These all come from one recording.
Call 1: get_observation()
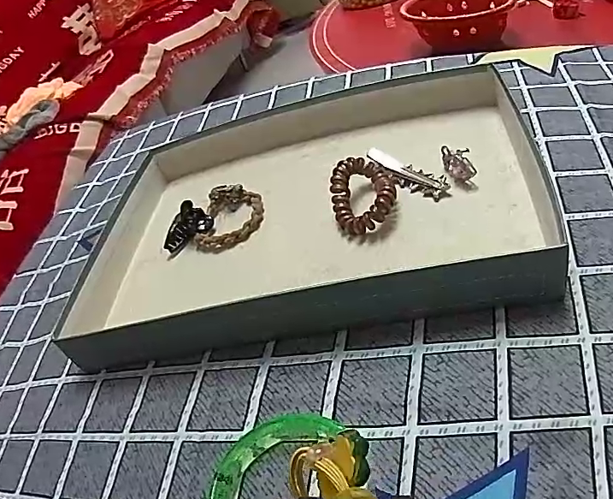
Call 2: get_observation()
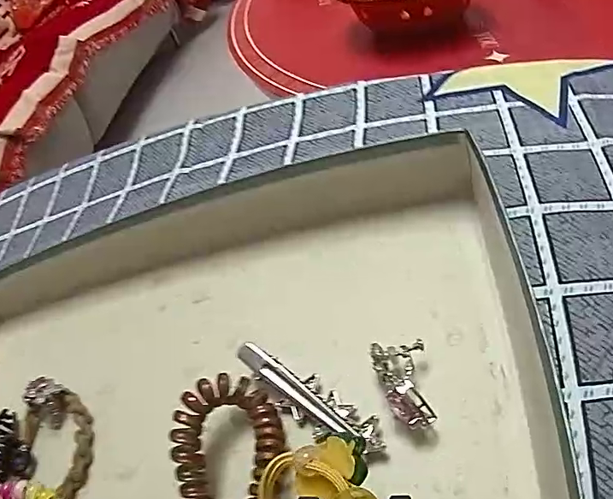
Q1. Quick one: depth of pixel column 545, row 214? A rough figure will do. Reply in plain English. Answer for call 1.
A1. That's 261 mm.

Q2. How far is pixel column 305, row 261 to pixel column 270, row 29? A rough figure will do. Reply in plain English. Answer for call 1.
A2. They're about 2325 mm apart.

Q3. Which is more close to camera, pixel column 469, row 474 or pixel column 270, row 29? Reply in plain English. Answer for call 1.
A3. Pretty sure it's pixel column 469, row 474.

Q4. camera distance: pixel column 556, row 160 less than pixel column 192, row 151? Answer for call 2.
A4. yes

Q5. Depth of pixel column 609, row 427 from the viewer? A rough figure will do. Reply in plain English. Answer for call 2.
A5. 142 mm or so.

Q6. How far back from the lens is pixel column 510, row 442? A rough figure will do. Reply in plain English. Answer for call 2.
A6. Looks like 150 mm.

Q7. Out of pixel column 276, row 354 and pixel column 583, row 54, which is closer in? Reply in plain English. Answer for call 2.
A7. It looks like pixel column 276, row 354 is nearer.

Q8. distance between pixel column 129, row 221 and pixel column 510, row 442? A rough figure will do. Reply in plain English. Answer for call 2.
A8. About 193 mm apart.

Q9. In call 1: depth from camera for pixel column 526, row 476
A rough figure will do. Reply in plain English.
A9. About 177 mm.

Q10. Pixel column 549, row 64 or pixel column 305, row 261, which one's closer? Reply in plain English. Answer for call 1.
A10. Pixel column 305, row 261.

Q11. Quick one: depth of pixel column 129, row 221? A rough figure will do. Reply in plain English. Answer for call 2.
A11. I'd say 245 mm.

